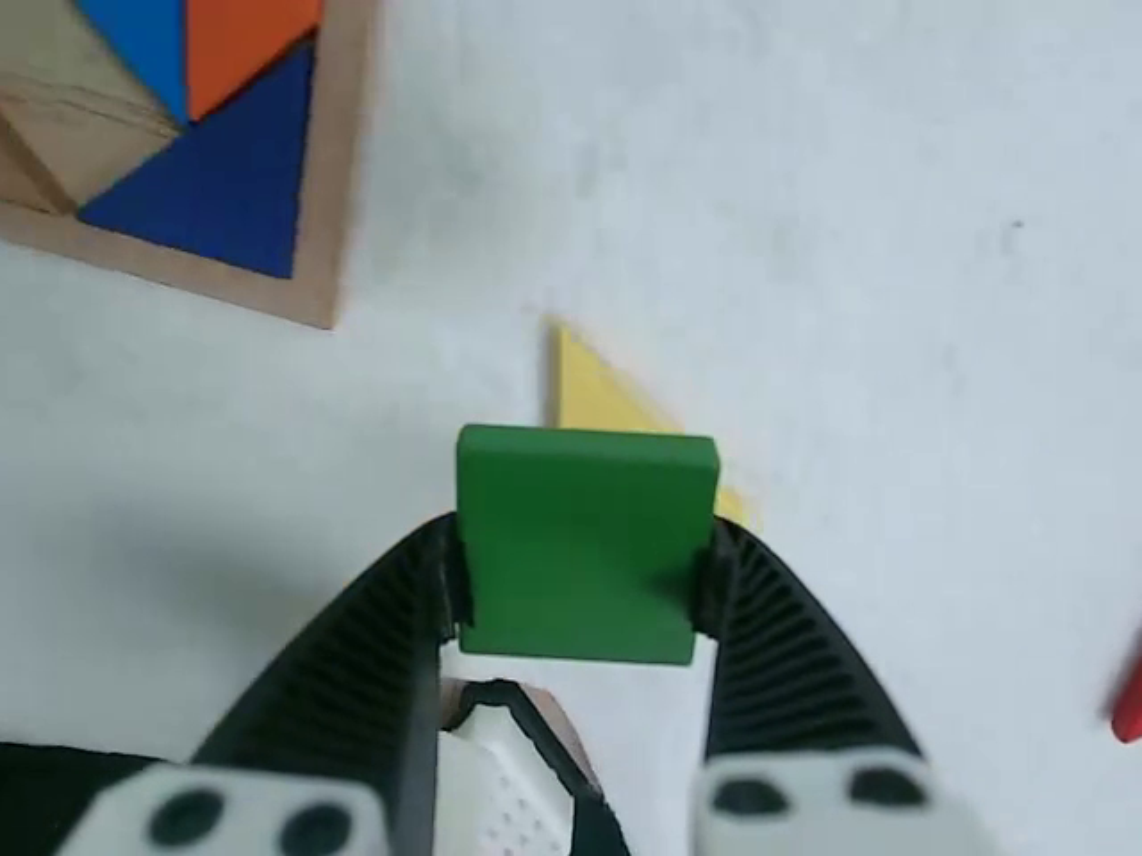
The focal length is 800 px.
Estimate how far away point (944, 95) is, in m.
0.160
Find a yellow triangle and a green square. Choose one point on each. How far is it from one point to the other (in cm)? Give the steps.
Yellow triangle: at (596, 400), depth ≈ 19.1 cm
Green square: at (584, 525), depth ≈ 12.2 cm
Gap across the image ≈ 2.2 cm
Depth gap = 19.1 - 12.2 = 6.9 cm
Distance = sqrt(gap across the image^2 + depth gap^2) = sqrt(2.2^2 + 6.9^2) = 7.2 cm
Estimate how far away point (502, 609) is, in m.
0.132
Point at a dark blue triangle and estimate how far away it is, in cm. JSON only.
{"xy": [216, 195], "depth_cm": 16.7}
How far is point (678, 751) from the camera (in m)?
0.251
